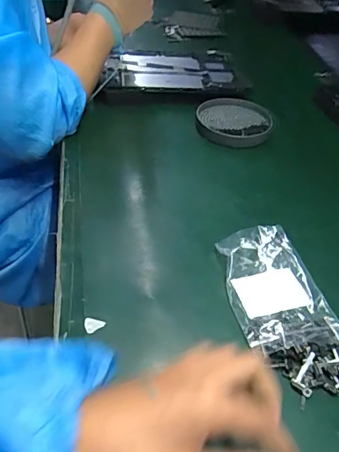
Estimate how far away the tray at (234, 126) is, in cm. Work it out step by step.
Opposite edges: (195, 120), (273, 125)
Real size: about 12.1 cm
Size in pixels = sqrt((273 - 195)^2 + (125 - 120)^2) = 78 px
Focal length: about 440 px
Depth = focal length * real size / size in pixels = 440 * 12.1 / 78 = 68.3 cm
